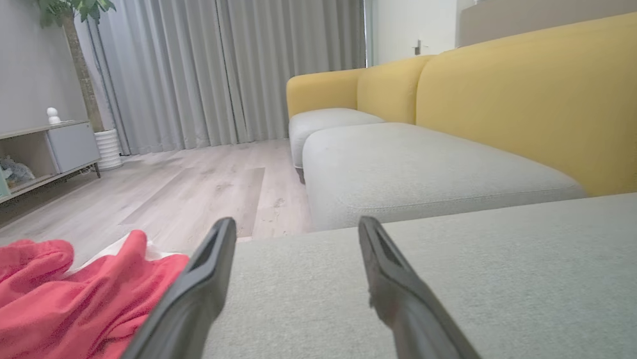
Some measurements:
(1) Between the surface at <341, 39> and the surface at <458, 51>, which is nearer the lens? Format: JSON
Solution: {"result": "surface at <458, 51>"}
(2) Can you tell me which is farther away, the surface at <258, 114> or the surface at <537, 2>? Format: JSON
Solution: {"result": "surface at <258, 114>"}
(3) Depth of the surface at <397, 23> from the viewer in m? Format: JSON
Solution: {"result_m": 2.63}
